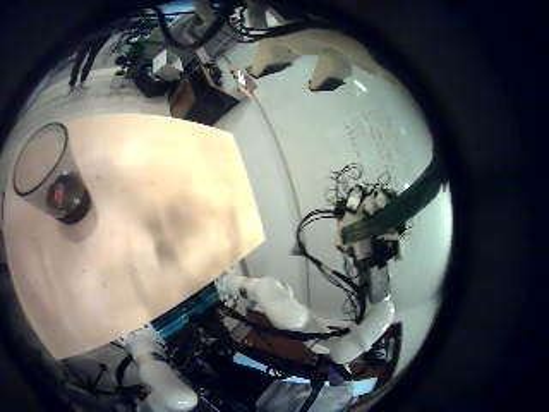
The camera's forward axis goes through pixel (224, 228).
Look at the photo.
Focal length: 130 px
The extra depth of the point at column 263, row 162 over the point at column 165, row 268 is 72.2 centimetres.
The point at column 230, row 112 sits 111.9 centimetres from the camera.
Seen from the camera, the point at column 302, row 143 lies at a depth of 82.3 centimetres.
In this photo, of the point at column 187, row 301 and the point at column 132, row 266, the one closer to the camera is the point at column 132, row 266.
The point at column 162, row 145 lies at roughly 41.5 centimetres from the camera.
A straight line from the point at column 302, row 143 to the point at column 230, row 112 would be 87.8 centimetres long.
The straight-line distance between the point at column 263, row 162 and the point at column 132, row 266 is 126.4 centimetres.
